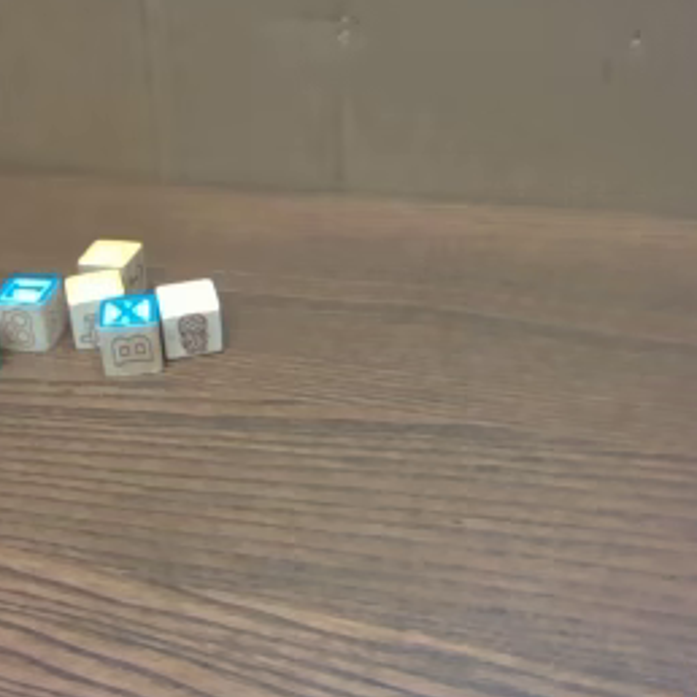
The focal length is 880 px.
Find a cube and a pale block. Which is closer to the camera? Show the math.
Cube: at (128, 330), depth ≈ 44.0 cm
Pale block: at (112, 252), depth ≈ 51.3 cm
Compare the depths: 44.0 < 51.3
Answer: cube
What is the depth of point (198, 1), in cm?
62.6
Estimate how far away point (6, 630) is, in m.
0.311
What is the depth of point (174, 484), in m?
0.377
